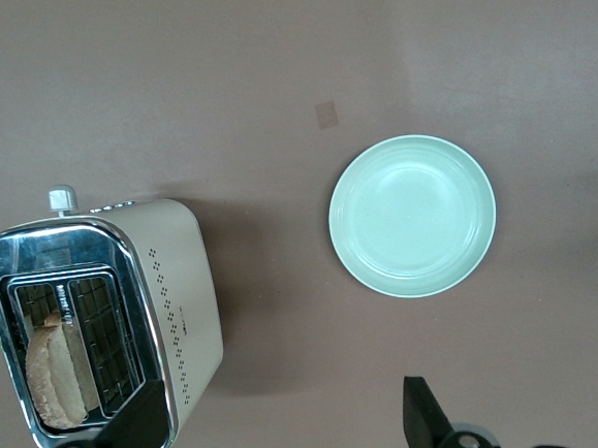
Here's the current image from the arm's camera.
Question: If a right-to-left scan line sweeps across the photo, does it pass the gripper after or before the toaster?
Answer: before

Question: From the camera's view, which way would the toaster have to be slid to move it away from the gripper, right or left?
Answer: left

